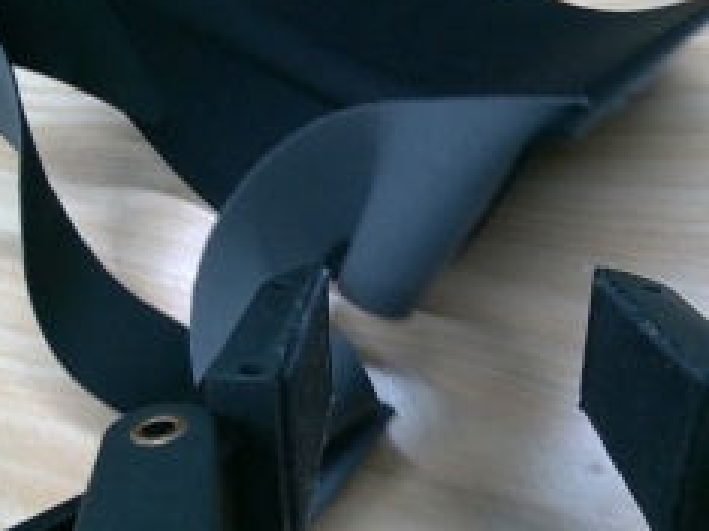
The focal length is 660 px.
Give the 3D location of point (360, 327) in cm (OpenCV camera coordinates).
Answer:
(0.2, 1.6, 16.8)

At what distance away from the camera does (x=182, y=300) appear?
183 millimetres

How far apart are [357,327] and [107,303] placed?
69 mm

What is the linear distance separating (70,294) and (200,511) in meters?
0.138

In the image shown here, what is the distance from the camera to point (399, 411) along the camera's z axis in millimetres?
153

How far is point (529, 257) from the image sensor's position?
172 millimetres

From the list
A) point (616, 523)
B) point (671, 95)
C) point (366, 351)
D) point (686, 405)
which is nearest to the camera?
point (686, 405)

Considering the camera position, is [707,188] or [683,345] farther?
[707,188]

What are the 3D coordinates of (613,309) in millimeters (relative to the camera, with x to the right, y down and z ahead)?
(37, 6, 90)

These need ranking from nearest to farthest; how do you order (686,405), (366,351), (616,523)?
1. (686,405)
2. (616,523)
3. (366,351)

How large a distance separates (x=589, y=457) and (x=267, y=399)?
94 millimetres

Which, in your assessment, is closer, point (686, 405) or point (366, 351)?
point (686, 405)

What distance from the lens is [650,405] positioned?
0.261 feet

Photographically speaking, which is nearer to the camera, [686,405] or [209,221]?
[686,405]

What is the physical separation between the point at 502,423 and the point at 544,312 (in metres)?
0.032

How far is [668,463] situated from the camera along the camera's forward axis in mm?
75

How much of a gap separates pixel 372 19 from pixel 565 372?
0.127 m

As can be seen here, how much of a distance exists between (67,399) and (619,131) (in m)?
0.171

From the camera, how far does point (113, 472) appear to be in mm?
62

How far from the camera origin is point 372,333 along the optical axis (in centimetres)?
16.7

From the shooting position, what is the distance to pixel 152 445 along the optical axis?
0.217ft

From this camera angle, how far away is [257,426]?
7.3 cm

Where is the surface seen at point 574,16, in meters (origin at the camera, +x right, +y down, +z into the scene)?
(0.075, -0.085, 0.222)
